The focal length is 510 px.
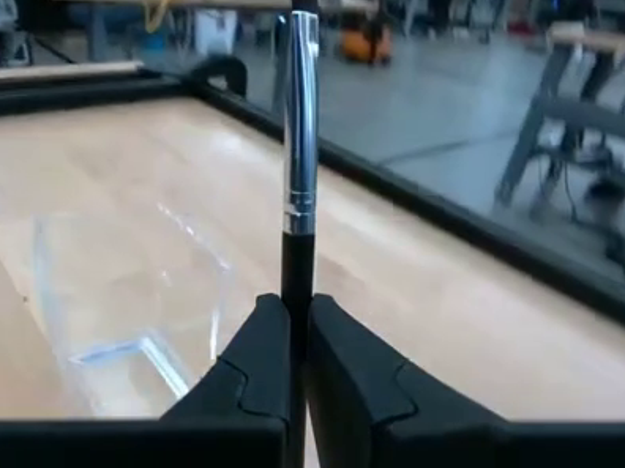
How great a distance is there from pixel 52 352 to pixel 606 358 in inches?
12.10

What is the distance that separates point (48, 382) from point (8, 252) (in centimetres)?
11.6

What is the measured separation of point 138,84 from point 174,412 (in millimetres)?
590

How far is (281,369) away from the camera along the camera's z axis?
0.071 meters

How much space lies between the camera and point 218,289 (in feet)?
1.008

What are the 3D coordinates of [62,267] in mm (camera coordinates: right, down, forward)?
(-153, 20, 296)

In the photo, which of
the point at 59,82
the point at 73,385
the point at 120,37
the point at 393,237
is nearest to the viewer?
the point at 73,385

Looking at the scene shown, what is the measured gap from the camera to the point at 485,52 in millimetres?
5563

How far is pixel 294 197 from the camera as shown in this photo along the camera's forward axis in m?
0.100

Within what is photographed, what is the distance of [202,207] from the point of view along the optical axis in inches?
15.40

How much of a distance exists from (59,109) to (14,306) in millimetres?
334

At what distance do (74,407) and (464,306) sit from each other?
0.238 metres

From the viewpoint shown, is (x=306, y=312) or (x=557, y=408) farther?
(x=557, y=408)

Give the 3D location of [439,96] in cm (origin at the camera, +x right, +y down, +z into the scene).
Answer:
(101.7, -112.2, 432.8)

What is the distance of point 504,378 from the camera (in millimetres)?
287

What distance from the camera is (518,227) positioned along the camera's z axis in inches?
97.21

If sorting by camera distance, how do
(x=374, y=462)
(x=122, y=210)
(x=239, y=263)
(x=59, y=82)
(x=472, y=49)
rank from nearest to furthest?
(x=374, y=462), (x=239, y=263), (x=122, y=210), (x=59, y=82), (x=472, y=49)

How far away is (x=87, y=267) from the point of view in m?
0.301

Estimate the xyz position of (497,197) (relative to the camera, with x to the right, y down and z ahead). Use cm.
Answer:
(92.5, -18.5, 273.2)

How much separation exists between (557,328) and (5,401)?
12.29 inches

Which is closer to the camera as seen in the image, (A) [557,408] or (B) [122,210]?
(A) [557,408]

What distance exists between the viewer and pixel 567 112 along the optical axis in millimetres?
2503

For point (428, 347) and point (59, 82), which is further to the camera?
point (59, 82)
